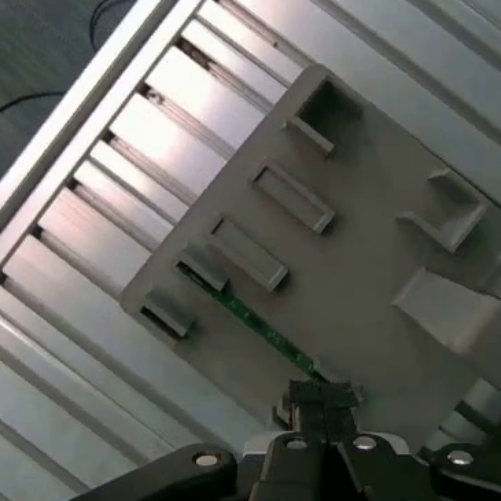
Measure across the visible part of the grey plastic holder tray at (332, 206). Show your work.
Actual size ≈ 21.5 cm
Edges: (215, 179), (468, 388)
Size in the image = √((468 - 215)² + (388 - 179)²) = 328 px
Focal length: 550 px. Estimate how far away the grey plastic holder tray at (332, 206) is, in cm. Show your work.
Distance = focal length × actual size / size in the image = 550 × 21.5 / 328 = 36.1 cm
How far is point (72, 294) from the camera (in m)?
0.361
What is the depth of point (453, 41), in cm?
36.1
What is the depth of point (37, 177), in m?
0.363
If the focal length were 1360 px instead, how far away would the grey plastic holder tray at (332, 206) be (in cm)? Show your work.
Distance = focal length × actual size / size in the image = 1360 × 21.5 / 328 = 89.1 cm
